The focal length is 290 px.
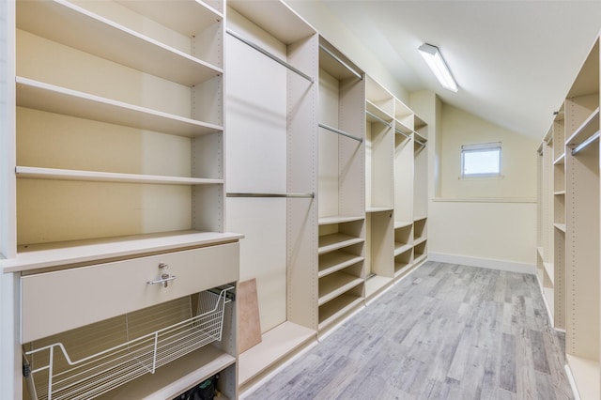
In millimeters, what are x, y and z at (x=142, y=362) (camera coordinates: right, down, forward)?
(-748, 770, 1363)

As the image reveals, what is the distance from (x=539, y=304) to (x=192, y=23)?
403 centimetres

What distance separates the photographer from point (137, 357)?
140 centimetres

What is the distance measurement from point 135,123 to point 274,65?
1.28 meters

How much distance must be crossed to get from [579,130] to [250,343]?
242 centimetres

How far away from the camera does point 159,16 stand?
148 centimetres

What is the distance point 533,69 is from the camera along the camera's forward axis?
8.66ft

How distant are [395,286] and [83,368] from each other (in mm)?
3199

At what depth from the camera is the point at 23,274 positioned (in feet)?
2.79

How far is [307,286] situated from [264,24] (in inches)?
79.3

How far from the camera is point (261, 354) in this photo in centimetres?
192

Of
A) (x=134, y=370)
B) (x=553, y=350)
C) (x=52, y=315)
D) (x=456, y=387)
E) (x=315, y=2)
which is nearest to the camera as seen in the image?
(x=52, y=315)

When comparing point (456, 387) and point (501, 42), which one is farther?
point (501, 42)

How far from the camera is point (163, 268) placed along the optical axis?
1.19 meters

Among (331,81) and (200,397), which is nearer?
(200,397)

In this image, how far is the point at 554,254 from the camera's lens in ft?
8.13

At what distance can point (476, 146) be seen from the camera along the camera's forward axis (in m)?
5.37

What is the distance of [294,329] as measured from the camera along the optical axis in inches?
89.1

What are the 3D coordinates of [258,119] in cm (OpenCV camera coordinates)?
(-31, -60, 215)

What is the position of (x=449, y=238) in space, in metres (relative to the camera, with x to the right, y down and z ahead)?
(2.54, 0.66, 4.91)

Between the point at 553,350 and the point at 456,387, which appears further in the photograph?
the point at 553,350

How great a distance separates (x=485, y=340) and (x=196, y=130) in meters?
2.62

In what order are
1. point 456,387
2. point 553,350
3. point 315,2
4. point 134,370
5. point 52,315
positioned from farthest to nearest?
point 315,2, point 553,350, point 456,387, point 134,370, point 52,315
